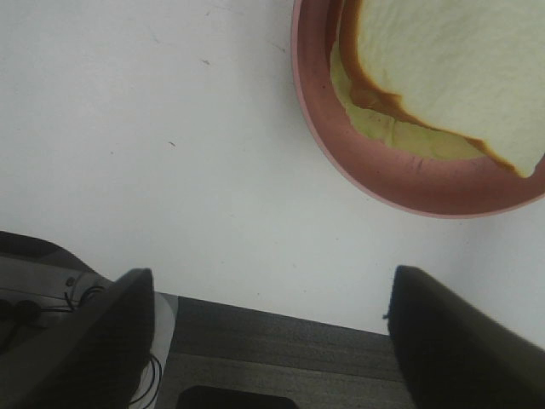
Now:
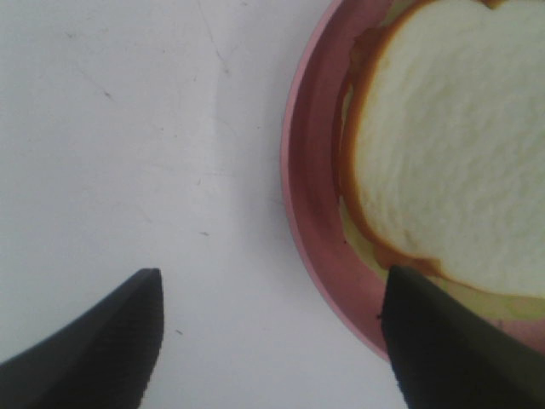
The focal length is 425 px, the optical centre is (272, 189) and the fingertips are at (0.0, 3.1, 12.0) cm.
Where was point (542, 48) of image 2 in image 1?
out of view
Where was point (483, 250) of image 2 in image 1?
[433, 92]
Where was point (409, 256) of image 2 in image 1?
[381, 91]
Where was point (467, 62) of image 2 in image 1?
out of view
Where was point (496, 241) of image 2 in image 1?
[444, 87]
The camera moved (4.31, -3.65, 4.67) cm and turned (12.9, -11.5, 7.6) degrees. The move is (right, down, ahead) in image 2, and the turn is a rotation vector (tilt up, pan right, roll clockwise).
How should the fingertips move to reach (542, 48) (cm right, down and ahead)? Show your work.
In image 1: out of view, so can't triangulate
Estimated depth ≈ 14.6 cm
Right of the camera = (x − centre x) × depth ÷ focal length = (542 − 272) × 14.6 ÷ 425 = 9.3 cm
Down from the camera = (y − centre y) × depth ÷ focal length = (48 − 189) × 14.6 ÷ 425 = -4.8 cm
From the fingertips = (right, down, depth) − fingertips = (9.3, -4.8, 14.6) − (0.0, 3.1, 12.0) = (9.3, -7.9, 2.6) cm
Between the fingers? no
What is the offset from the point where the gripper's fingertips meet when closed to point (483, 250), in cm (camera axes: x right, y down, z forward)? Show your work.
In image 1: (433, 92)
Lens distortion: small
Without the rotation = (433, 92) rotated by (-12.9, 11.5, -7.6) degrees = (523, 157)
Shift in y = 157 − 250 = -93 px
Pixels from centre = 157 − 189 = -32 px
Depth = (focal length × move down − pixels from centre × move ahead) ÷ shift = (425 × (-3.65) − (-32) × 4.67) ÷ (-93) = (-1551.25 − (-149.44)) ÷ (-93) = -1401.81 ÷ (-93) = 15.1 cm
Right of the camera = (x − centre x) × depth ÷ focal length = (483 − 272) × 15.1 ÷ 425 = 7.5 cm
Down from the camera = (y − centre y) × depth ÷ focal length = (250 − 189) × 15.1 ÷ 425 = 2.2 cm
From the fingertips = (right, down, depth) − fingertips = (7.5, 2.2, 15.1) − (0.0, 3.1, 12.0) = (7.5, -0.9, 3.1) cm
Between the fingers? no
